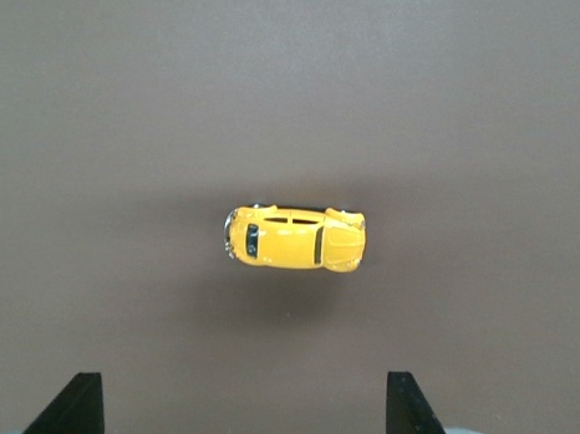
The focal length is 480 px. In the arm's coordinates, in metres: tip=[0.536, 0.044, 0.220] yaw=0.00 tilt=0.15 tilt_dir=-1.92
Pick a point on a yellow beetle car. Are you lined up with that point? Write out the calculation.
Yellow beetle car: at (265, 235)
Where the gripper would land: (275, 223)
Offset right in the image ≈ -0.007 m
Offset up in the image ≈ -0.009 m
Image right, in the arm's axes = (cos(yaw), sin(yaw)) = (cos(0.00), sin(0.00)) = (1.000, 0.000)
Image up, in the arm's axes = (-sin(yaw), cos(yaw)) = (0.000, 1.000)
Move = offset right · image right + offset up · image up = -0.007 · (1.000, 0.000) + (-0.009) · (0.000, 1.000) = (-0.007, -0.009) m
Target = tip + move = (0.536, 0.044) + (-0.007, -0.009) = (0.529, 0.035) m
Distance to move = √((-0.007)² + (-0.009)²) = 0.011 m
Lined up (within 0.02 m)? 0.011 < 0.02, so yes
